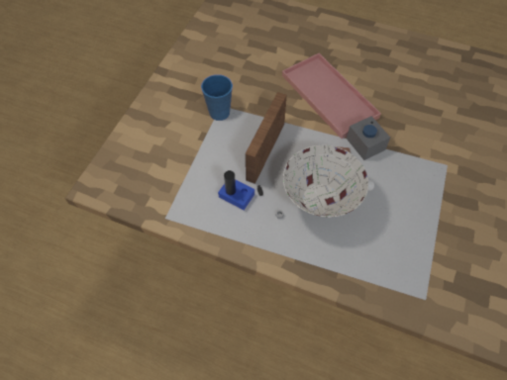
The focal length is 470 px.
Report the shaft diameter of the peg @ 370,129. 3.1 centimeters
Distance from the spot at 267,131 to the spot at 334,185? 19.1 centimeters
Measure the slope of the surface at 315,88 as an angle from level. 0°
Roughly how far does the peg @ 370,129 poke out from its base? 1.0 centimeters
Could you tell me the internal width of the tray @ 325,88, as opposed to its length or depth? 11.3 centimeters
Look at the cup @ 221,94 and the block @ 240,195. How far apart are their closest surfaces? 17.3 centimeters
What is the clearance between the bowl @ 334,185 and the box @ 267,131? 6.1 centimeters
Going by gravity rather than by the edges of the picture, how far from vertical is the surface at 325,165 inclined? 31°
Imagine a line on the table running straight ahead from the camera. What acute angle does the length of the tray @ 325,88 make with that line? 33°
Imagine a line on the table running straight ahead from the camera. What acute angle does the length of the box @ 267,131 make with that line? 23°
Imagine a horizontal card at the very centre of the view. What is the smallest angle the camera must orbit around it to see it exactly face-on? 31°
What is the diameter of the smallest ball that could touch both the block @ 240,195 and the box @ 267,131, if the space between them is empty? 1.9 centimeters
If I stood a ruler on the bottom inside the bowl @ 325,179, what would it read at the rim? 8.0 centimeters
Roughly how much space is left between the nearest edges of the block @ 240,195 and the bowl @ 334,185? 8.0 centimeters
